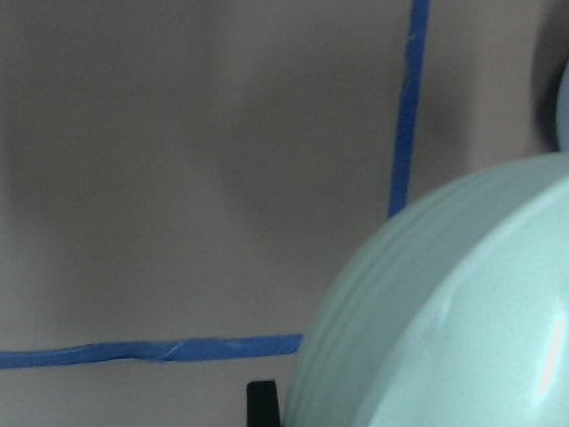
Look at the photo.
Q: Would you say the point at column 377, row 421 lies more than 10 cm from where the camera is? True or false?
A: True
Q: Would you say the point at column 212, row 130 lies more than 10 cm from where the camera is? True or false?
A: True
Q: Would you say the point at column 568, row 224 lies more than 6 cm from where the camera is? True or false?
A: True
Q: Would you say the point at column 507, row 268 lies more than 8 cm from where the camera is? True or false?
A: True
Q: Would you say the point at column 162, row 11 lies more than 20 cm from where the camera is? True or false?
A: True
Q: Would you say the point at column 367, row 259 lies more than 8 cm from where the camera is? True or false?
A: True
